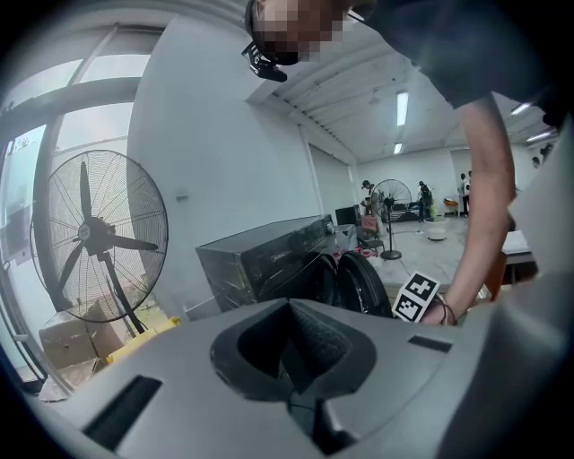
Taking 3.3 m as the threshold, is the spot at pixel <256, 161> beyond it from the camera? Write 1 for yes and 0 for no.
0
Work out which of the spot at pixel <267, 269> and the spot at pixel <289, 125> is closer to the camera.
the spot at pixel <267, 269>
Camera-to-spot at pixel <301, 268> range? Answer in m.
0.52 m
